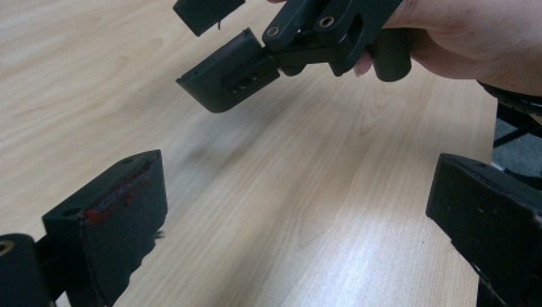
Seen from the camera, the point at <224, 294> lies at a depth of 16.8 centimeters.
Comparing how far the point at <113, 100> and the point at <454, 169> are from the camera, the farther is the point at <113, 100>.
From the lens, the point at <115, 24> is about 28.2 centimeters away.
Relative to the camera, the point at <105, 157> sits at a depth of 20.1 centimeters.
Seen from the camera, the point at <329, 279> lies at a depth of 18.5 centimeters.
